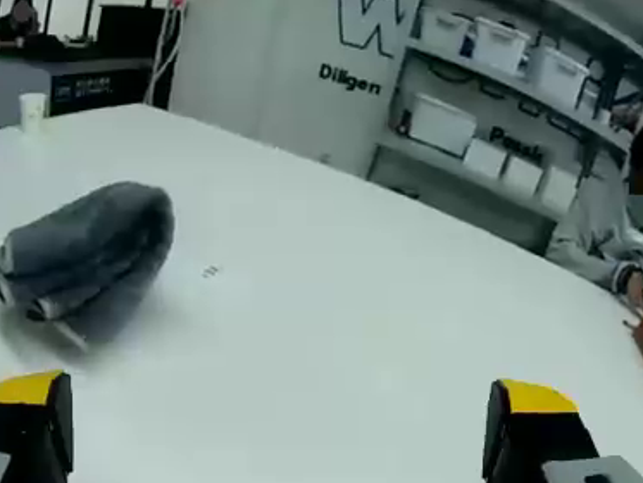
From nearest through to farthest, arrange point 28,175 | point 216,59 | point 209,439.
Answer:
point 209,439
point 28,175
point 216,59

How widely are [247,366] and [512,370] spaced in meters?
0.36

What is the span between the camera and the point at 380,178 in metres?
2.53

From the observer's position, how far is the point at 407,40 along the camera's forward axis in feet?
5.45

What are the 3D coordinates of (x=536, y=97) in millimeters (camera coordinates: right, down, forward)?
(1171, -721, 1578)

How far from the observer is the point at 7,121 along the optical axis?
169.8cm

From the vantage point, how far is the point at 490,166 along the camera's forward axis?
2.00 meters

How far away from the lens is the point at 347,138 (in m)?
2.57

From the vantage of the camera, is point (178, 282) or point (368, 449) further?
point (178, 282)

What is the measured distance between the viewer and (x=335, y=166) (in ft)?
8.77

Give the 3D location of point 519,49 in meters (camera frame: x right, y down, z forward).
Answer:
(1.063, -0.946, 1.486)

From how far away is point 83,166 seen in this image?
0.56 m

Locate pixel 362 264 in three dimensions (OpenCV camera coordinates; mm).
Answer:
(65, 37, 570)

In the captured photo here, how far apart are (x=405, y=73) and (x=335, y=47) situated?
535 mm

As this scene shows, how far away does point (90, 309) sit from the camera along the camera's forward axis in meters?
0.28

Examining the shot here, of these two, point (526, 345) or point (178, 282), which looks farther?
point (526, 345)

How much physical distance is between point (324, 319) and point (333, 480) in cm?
20.3

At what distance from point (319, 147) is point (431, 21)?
125.7 cm

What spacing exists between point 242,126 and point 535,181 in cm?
213.3

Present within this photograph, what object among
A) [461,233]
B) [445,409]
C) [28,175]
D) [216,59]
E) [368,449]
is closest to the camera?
[368,449]

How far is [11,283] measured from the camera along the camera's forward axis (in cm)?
22.7

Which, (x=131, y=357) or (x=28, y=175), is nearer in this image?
(x=131, y=357)

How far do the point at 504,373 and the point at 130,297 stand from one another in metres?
0.47
